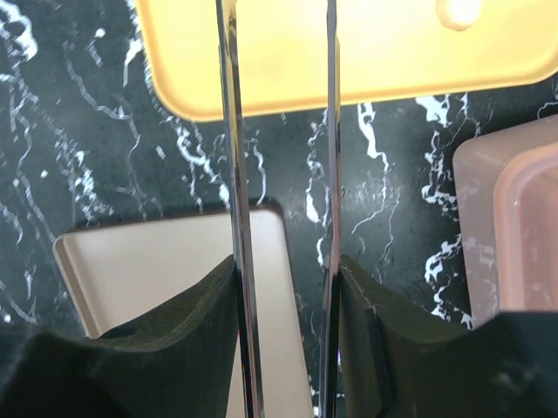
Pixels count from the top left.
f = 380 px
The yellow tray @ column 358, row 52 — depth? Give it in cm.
It's roughly 27.6 centimetres from the lens.
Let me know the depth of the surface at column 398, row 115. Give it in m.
0.294 metres or so.
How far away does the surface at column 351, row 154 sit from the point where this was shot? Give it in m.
Somewhere near 0.306 metres.
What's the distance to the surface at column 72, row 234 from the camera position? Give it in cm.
Maybe 33.4 centimetres.
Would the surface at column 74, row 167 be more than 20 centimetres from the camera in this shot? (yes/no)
yes
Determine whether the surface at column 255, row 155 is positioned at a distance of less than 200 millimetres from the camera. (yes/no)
no
